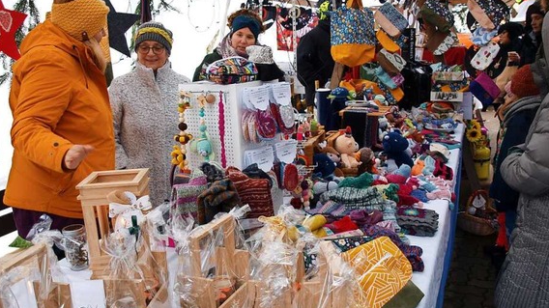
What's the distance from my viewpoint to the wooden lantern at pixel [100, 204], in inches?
approx. 57.2 inches

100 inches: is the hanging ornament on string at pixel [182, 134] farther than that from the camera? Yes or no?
no

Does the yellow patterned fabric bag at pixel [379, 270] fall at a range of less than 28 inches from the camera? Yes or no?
no

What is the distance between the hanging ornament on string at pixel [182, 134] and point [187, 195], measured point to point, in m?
approx. 0.298 metres

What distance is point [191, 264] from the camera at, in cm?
approx. 121.4 centimetres

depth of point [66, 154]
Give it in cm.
approx. 153.7 centimetres

